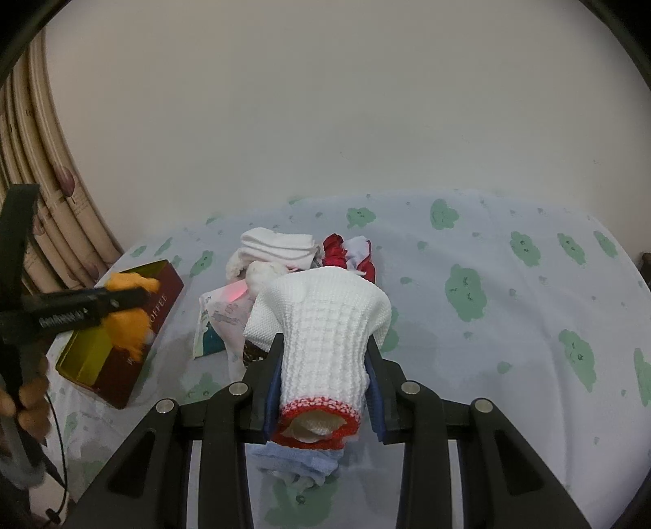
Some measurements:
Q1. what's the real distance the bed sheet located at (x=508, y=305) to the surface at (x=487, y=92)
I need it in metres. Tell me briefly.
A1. roughly 0.279 m

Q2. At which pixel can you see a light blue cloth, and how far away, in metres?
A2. (x=300, y=464), 0.104 m

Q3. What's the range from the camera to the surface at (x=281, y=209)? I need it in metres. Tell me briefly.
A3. 0.404 m.

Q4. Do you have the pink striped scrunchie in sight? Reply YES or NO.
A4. NO

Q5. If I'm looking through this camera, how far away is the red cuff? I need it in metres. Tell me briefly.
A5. 0.073 m, roughly.

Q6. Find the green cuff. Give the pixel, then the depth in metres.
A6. I can't tell, because I don't see any green cuff.

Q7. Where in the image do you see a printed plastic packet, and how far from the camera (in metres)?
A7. (x=220, y=321), 0.207 m

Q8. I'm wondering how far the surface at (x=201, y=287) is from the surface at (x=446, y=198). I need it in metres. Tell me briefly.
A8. Roughly 0.359 m in a straight line.

